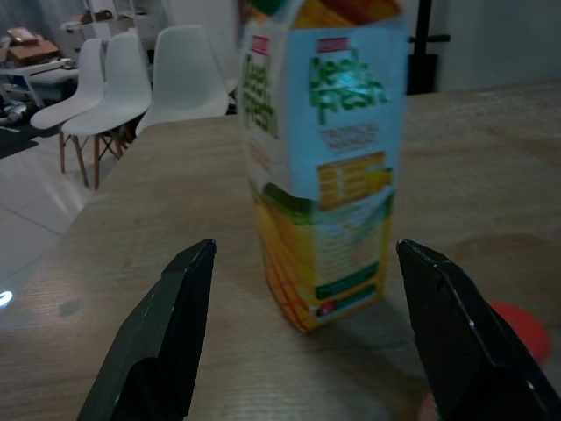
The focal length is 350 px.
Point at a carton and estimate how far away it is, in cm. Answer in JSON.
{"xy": [326, 157], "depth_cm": 17.6}
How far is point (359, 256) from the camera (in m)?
0.224
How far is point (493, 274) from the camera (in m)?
0.276
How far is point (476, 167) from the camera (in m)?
0.414
